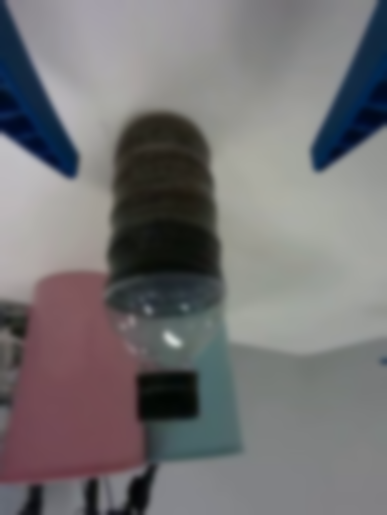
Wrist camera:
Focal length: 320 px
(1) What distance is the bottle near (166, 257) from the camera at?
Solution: Around 158 mm.
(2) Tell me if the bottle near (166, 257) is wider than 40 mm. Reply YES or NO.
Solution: YES.
